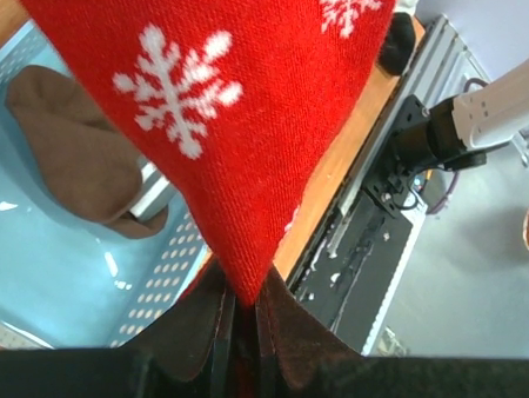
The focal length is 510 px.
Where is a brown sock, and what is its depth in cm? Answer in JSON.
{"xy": [84, 153], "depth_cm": 42.1}
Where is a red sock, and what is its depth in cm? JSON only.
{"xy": [212, 12], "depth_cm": 7.3}
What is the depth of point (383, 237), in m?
0.662
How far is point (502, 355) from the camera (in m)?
0.764
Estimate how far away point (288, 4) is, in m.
0.081
